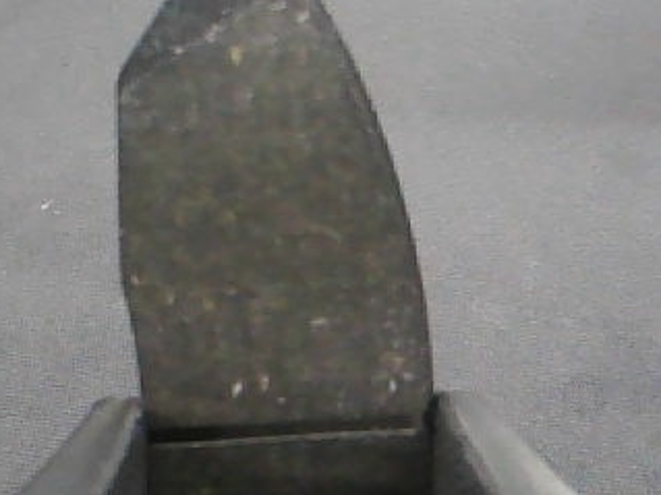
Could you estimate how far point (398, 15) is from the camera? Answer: It's about 756 mm away.
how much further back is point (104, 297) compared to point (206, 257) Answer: About 393 mm further away.
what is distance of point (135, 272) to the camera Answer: Close to 116 mm.
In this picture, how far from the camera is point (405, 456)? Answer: About 117 mm from the camera.
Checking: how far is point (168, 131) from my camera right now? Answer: Depth: 117 mm.
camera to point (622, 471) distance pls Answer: Looks like 421 mm.
